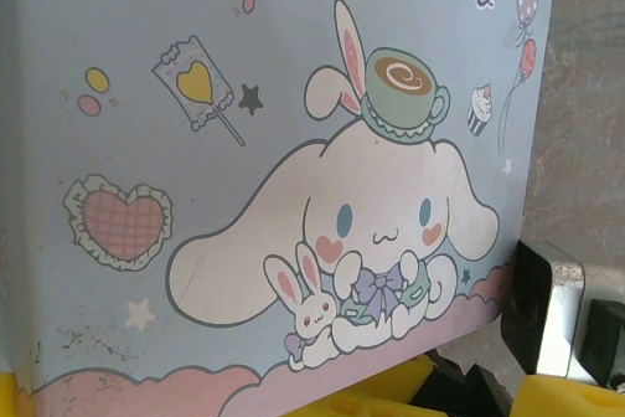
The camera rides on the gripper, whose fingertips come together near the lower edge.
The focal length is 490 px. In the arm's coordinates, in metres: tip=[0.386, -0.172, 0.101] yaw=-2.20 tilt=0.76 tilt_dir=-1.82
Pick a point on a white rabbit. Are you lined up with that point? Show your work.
White rabbit: pixel (310, 346)
Where the gripper would land if lowered straight down: (218, 367)
Error right in the image: about 0.026 m
Error up in the image: about -0.003 m
Image right, in the arm's axes = (cos(yaw), sin(yaw)) = (cos(-2.20), sin(-2.20)) = (-0.589, -0.808)
Image up, in the arm's axes = (-sin(yaw), cos(yaw)) = (0.808, -0.589)
Move = error right * image right + error up * image up = 0.026 * (-0.589, -0.808) + (-0.003) * (0.808, -0.589) = (-0.018, -0.019) m
Goal = tip + move = (0.386, -0.172) + (-0.018, -0.019) = (0.368, -0.191) m
Length of the move = sqrt((-0.018)^2 + (-0.019)^2) = 0.026 m
Lined up (within 0.02 m)? 0.026 >= 0.02, so no
